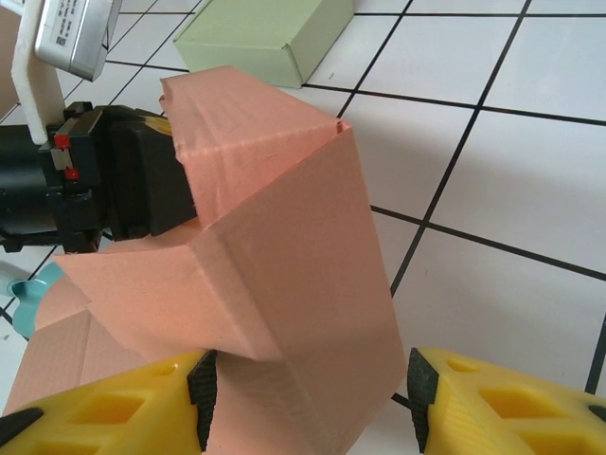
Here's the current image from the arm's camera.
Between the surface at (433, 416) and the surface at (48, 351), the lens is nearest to the surface at (433, 416).
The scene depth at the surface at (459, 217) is 22.7 centimetres.
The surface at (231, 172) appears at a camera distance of 8.9 centimetres.
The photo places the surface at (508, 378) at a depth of 7.3 centimetres.
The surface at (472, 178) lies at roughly 23.7 centimetres from the camera.
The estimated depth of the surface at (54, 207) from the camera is 16.1 centimetres.
